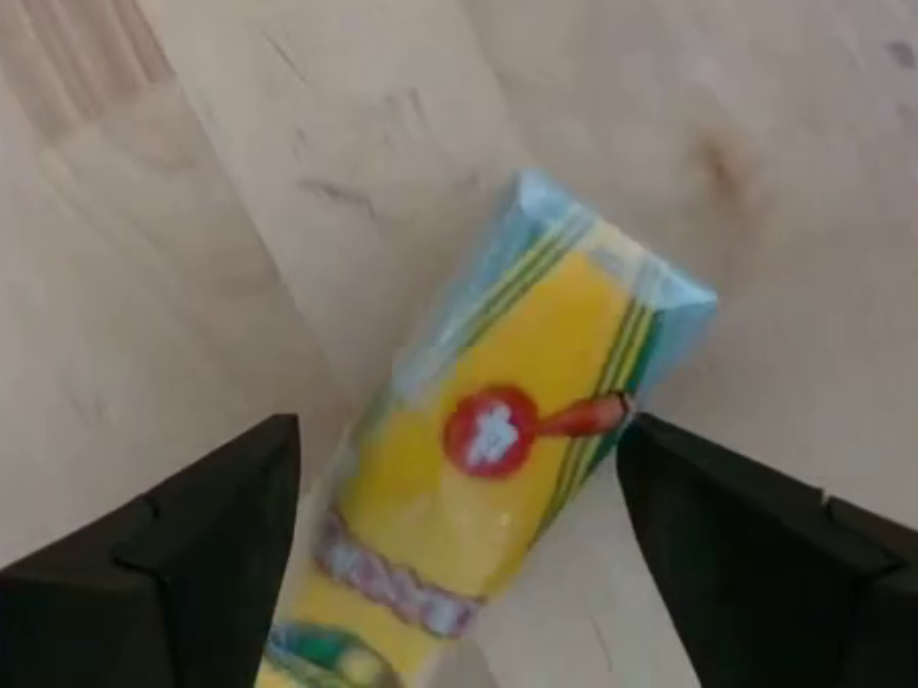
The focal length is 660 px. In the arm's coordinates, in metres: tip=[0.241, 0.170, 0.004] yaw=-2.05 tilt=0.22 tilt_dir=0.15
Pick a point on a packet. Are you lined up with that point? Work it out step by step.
Packet: pixel (504, 445)
Spot straight below the gripper: (461, 437)
Gap right in the picture ~ 0.006 m
Gap up in the picture ~ 0.005 m
Picture right, in the arm's axes = (cos(yaw), sin(yaw)) = (cos(-2.05), sin(-2.05)) = (-0.461, -0.887)
Picture up, in the arm's axes = (-sin(yaw), cos(yaw)) = (0.887, -0.461)
Move = gap right * picture right + gap up * picture up = 0.006 * (-0.461, -0.887) + 0.005 * (0.887, -0.461) = (0.002, -0.008) m
New position = tip + move = (0.241, 0.170) + (0.002, -0.008) = (0.243, 0.162) m
Distance to move = sqrt(0.002**2 + (-0.008)**2) = 0.008 m
Lined up (within 0.02 m)? 0.008 < 0.02, so yes
